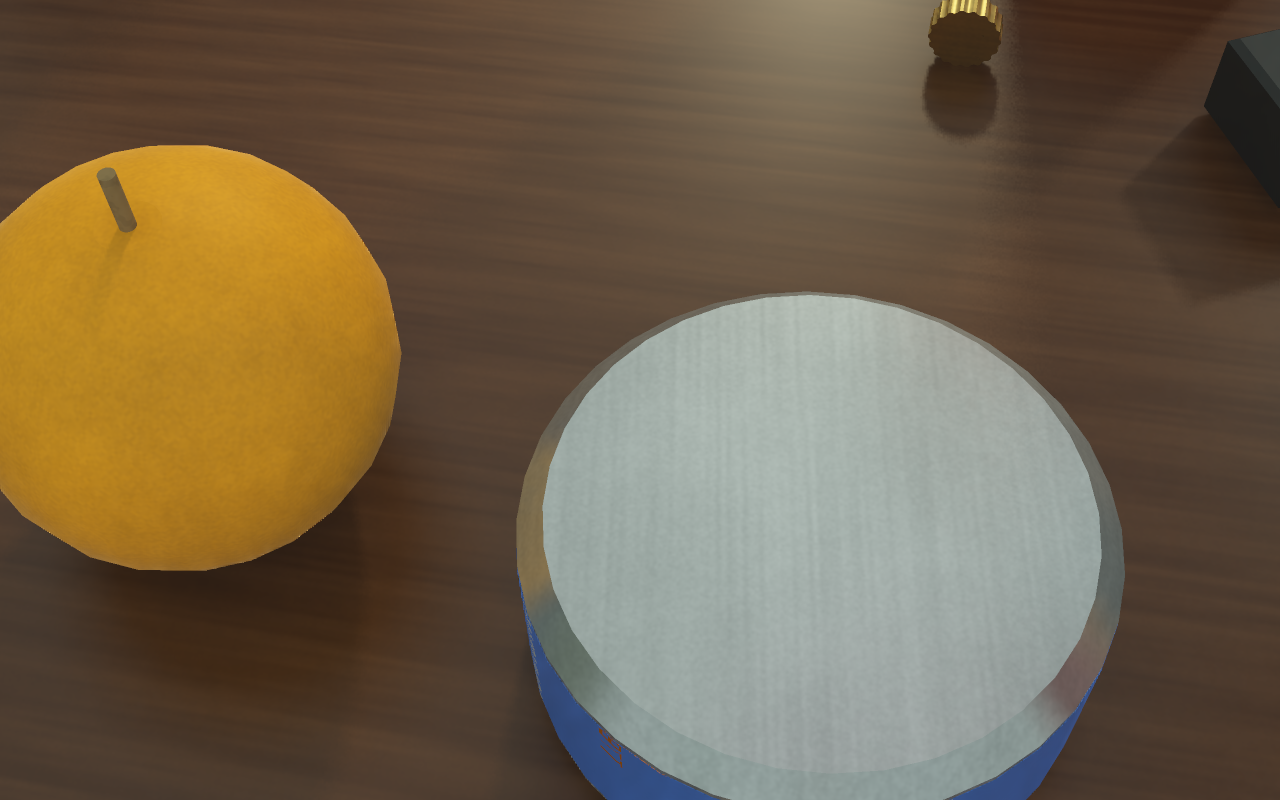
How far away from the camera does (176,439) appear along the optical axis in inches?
8.35

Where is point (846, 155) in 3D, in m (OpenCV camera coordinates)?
(0.040, -0.048, 0.305)

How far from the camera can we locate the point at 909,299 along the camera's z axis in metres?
0.284

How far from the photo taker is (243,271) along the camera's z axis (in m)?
0.216

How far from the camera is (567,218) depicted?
0.975 ft

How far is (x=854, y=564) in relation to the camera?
0.213m

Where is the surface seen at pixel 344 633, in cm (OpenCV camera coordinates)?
(-4.7, 3.7, 24.7)

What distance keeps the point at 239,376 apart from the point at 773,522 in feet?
0.248

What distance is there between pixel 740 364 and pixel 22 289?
0.101m

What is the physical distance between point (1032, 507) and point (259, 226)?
115mm

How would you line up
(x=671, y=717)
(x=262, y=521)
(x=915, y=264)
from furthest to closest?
(x=915, y=264), (x=262, y=521), (x=671, y=717)

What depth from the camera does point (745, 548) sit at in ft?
0.703

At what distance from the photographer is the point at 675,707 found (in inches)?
7.91

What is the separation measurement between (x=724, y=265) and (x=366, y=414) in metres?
0.086

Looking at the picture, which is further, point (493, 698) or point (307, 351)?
point (493, 698)

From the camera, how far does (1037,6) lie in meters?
0.329

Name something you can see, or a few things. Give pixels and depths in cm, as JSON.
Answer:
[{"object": "can", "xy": [815, 560], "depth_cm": 21.3}]
